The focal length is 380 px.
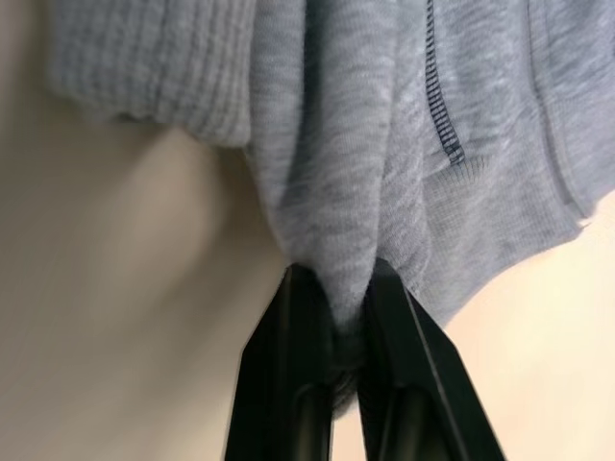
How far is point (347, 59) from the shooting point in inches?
2.62

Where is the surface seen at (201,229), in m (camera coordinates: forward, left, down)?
(0.095, 0.025, 0.000)

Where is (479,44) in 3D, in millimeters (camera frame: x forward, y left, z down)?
(102, -48, -50)

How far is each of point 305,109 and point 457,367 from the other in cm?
5.3

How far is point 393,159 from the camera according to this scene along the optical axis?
83mm

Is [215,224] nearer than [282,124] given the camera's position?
No

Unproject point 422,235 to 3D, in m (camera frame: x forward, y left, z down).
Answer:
(0.096, -0.030, 0.002)

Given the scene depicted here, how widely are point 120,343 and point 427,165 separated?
0.09 metres

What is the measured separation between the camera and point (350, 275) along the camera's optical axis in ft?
0.23

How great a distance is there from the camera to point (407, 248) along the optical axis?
9.1cm

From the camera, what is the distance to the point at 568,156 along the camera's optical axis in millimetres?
140

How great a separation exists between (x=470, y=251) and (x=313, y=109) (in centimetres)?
9.1

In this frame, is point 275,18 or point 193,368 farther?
point 193,368

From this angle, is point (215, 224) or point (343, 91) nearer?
point (343, 91)

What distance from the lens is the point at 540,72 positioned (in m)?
0.12

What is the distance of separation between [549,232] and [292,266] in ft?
0.40

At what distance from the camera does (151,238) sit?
91mm

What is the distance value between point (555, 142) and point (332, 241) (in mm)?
114

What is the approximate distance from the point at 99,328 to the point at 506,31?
13.4cm

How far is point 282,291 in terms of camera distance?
0.221 feet

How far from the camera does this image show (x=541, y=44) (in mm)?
119
